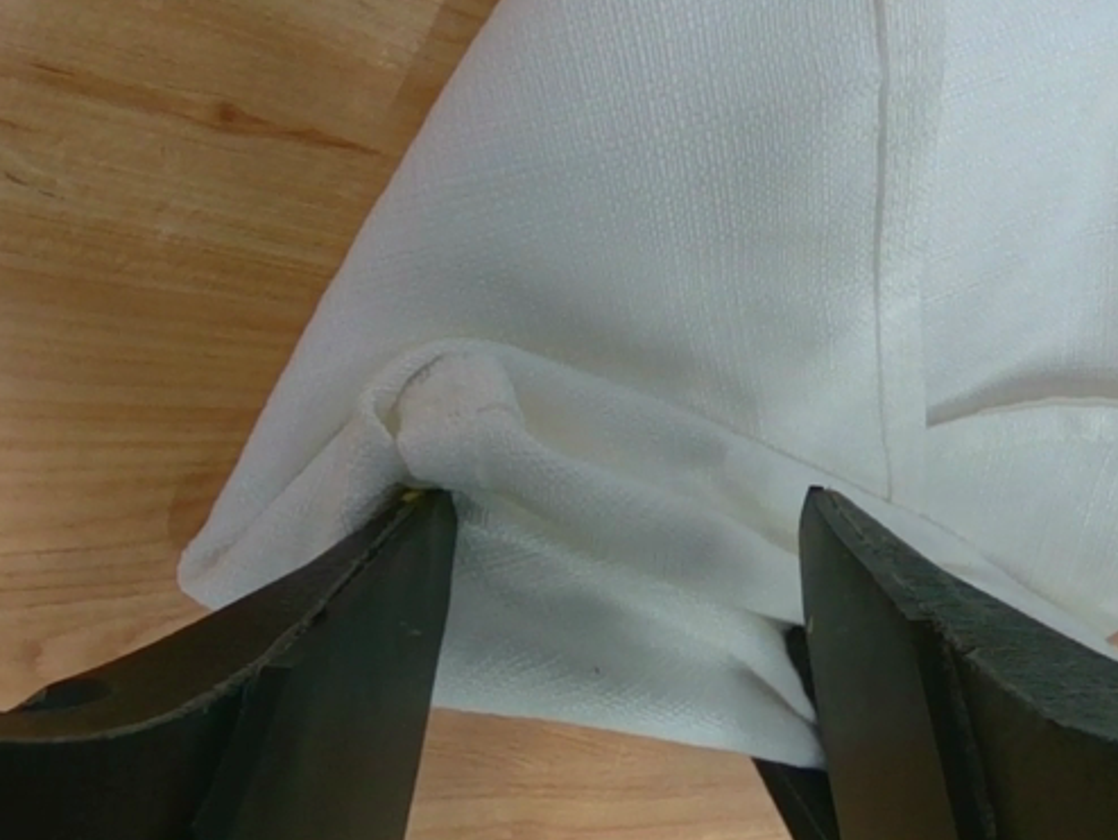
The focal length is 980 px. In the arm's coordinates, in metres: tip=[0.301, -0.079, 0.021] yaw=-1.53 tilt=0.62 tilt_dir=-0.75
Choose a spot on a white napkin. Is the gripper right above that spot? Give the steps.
White napkin: pixel (940, 191)
Spot straight below the gripper: (606, 487)
Error right in the image ≈ 0.070 m
Error up in the image ≈ 0.038 m
Image right, in the arm's axes = (cos(yaw), sin(yaw)) = (cos(-1.53), sin(-1.53)) = (0.041, -0.999)
Image up, in the arm's axes = (-sin(yaw), cos(yaw)) = (0.999, 0.041)
Move = error right · image right + error up · image up = 0.070 · (0.041, -0.999) + 0.038 · (0.999, 0.041) = (0.041, -0.068) m
Target = tip + move = (0.301, -0.079) + (0.041, -0.068) = (0.342, -0.147) m
Length of the move = √(0.041² + (-0.068)²) = 0.079 m
Lined up (within 0.02 m)? 0.079 ≥ 0.02, so no
